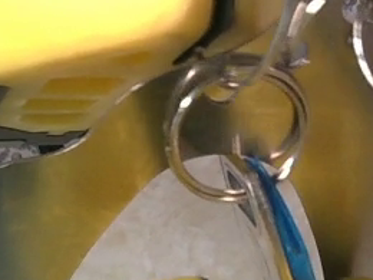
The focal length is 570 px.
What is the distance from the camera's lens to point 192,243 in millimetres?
585

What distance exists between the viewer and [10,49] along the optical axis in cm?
7.6

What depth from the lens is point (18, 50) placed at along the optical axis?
0.07 meters

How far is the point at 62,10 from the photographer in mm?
72

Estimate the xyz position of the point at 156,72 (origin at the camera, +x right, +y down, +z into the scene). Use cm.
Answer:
(-0.4, -0.9, 7.8)

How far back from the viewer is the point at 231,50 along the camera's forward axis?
78mm

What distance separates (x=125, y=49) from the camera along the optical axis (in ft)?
0.23

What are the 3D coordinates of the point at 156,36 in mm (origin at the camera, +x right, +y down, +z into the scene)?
(-3, -12, 68)

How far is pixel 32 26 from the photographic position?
7.4 centimetres

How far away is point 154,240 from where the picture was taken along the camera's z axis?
0.61 m

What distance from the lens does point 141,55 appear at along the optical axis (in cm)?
7.1
